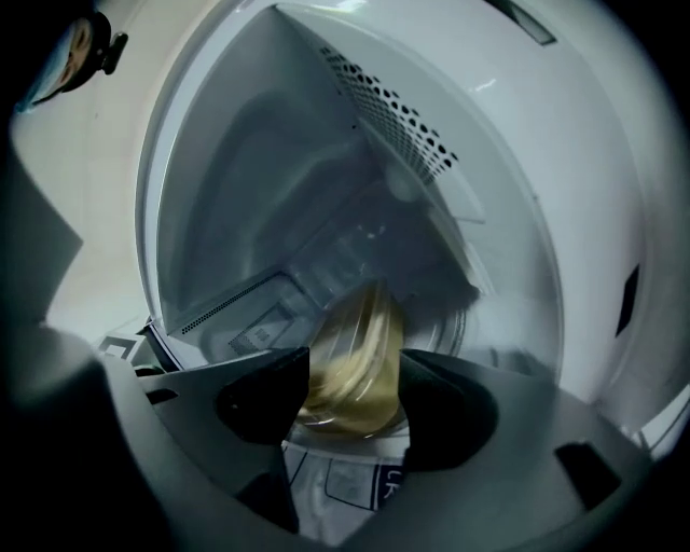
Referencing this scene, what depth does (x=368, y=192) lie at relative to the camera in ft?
0.82

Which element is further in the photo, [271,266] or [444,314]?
[271,266]

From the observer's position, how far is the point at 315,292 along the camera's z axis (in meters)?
0.36

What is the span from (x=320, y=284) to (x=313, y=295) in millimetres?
39

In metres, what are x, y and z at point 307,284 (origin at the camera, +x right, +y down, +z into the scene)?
(-0.094, 0.027, 0.363)

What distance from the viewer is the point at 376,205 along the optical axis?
253mm

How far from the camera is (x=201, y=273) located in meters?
0.14

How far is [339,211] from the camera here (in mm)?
276

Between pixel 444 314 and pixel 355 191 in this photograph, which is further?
pixel 355 191

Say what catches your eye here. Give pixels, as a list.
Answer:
- container (356,368)

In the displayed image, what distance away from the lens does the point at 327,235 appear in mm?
307

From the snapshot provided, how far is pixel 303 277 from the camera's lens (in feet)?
1.19

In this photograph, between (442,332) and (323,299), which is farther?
(323,299)

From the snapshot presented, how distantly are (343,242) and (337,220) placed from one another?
0.135ft

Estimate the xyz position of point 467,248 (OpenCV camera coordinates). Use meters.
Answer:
(0.058, -0.012, 0.070)

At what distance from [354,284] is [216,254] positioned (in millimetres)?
234

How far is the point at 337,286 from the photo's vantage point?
0.34 meters

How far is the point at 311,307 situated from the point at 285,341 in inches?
3.87
